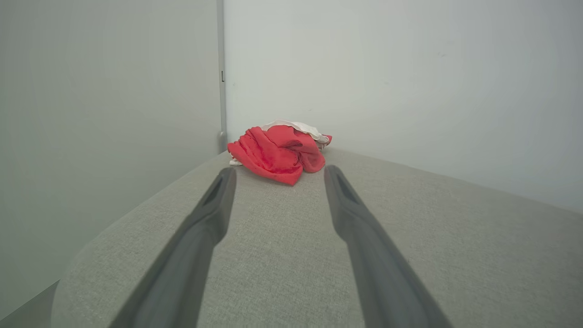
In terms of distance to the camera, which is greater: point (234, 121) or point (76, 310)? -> point (234, 121)
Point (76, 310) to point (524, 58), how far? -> 91.3 cm
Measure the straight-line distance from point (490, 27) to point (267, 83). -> 61.2 cm
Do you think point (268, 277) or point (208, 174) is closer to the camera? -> point (268, 277)
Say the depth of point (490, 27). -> 50.2 cm
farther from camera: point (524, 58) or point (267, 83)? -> point (267, 83)
